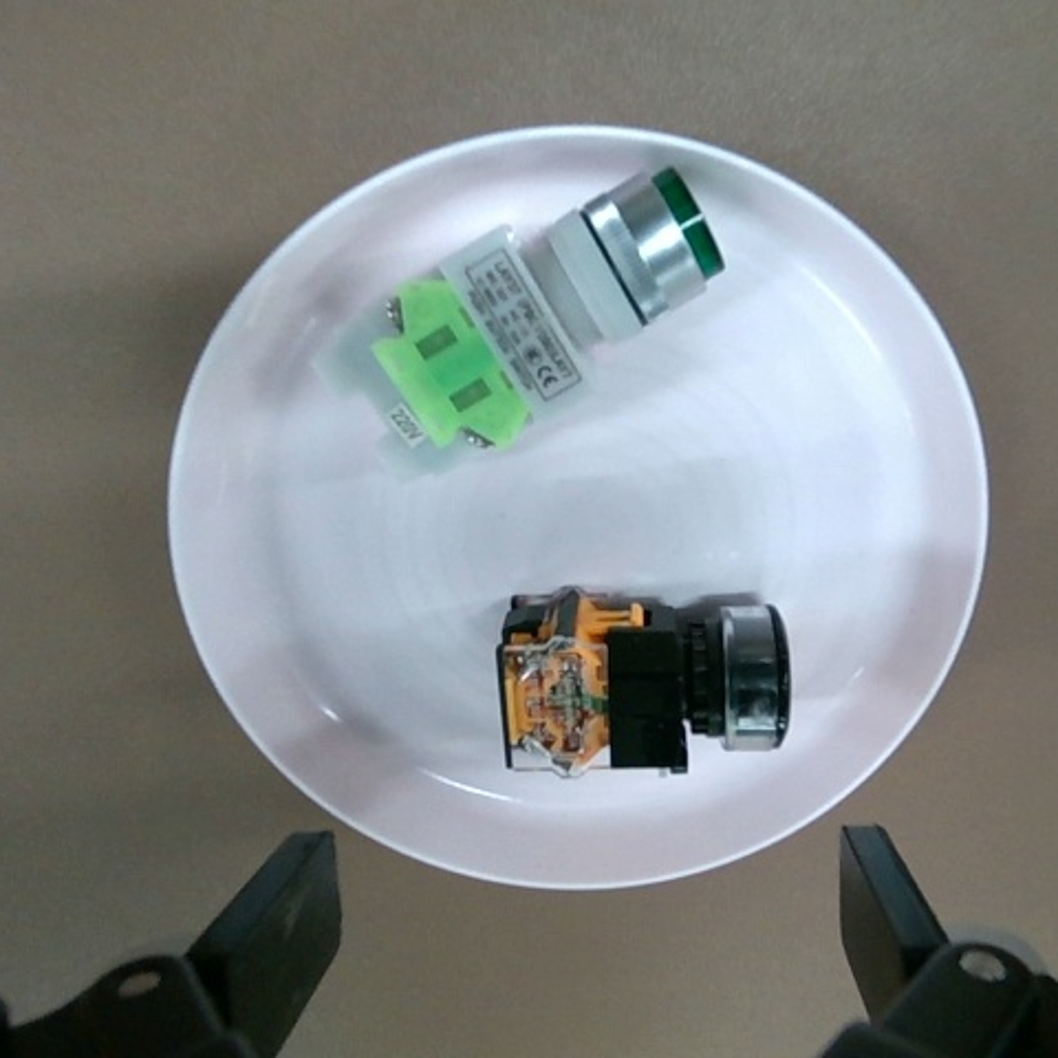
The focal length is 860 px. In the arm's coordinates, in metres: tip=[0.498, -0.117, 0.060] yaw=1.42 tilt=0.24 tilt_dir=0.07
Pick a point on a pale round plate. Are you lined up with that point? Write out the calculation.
Pale round plate: at (904, 397)
Spot straight below the gripper: (587, 737)
Gap right in the image ≈ 0.076 m
Gap up in the image ≈ 0.073 m
Image right, in the arm's axes = (cos(yaw), sin(yaw)) = (cos(1.42), sin(1.42)) = (0.150, 0.989)
Image up, in the arm's axes = (-sin(yaw), cos(yaw)) = (-0.989, 0.150)
Move = gap right × image right + gap up × image up = 0.076 × (0.150, 0.989) + 0.073 × (-0.989, 0.150) = (-0.061, 0.086) m
New position = tip + move = (0.498, -0.117) + (-0.061, 0.086) = (0.437, -0.031) m
Length of the move = √((-0.061)² + 0.086²) = 0.105 m
Lined up (within 0.02 m)? 0.105 ≥ 0.02, so no
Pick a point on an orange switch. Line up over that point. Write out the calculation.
Orange switch: at (620, 682)
Spot straight below the gripper: (587, 737)
Gap right in the image ≈ 0.008 m
Gap up in the image ≈ 0.013 m
Image right, in the arm's axes = (cos(yaw), sin(yaw)) = (cos(1.42), sin(1.42)) = (0.150, 0.989)
Image up, in the arm's axes = (-sin(yaw), cos(yaw)) = (-0.989, 0.150)
Move = gap right × image right + gap up × image up = 0.008 × (0.150, 0.989) + 0.013 × (-0.989, 0.150) = (-0.012, 0.010) m
New position = tip + move = (0.498, -0.117) + (-0.012, 0.010) = (0.486, -0.107) m
Length of the move = √((-0.012)² + 0.010²) = 0.016 m
Lined up before the move (within 0.02 m)? 0.016 < 0.02, so yes
